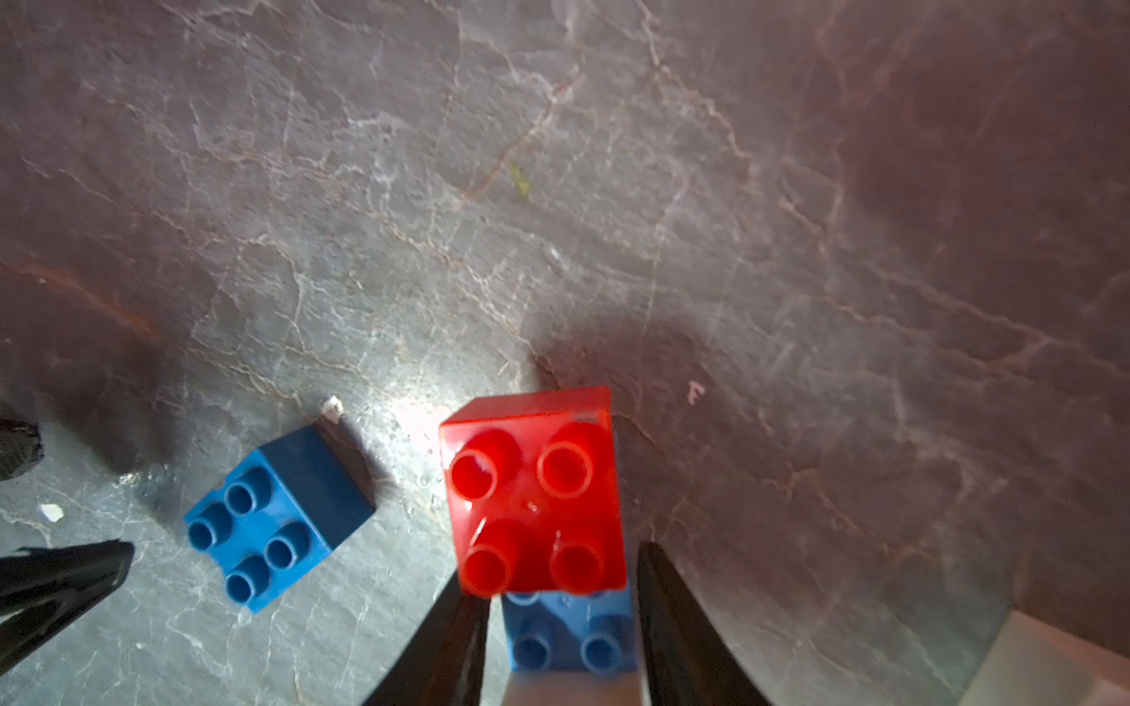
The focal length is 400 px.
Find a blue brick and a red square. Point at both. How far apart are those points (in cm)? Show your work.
Blue brick: pixel (288, 506), depth ≈ 10.1 cm
Red square: pixel (527, 457), depth ≈ 7.3 cm
Offset across the image ≈ 6.6 cm
Depth offset = 10.1 - 7.3 = 2.8 cm
Distance = sqrt(offset across the image^2 + depth offset^2) = sqrt(6.6^2 + 2.8^2) = 7.2 cm
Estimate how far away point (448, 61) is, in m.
0.103
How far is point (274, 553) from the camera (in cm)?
10.0
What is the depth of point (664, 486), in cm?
10.7
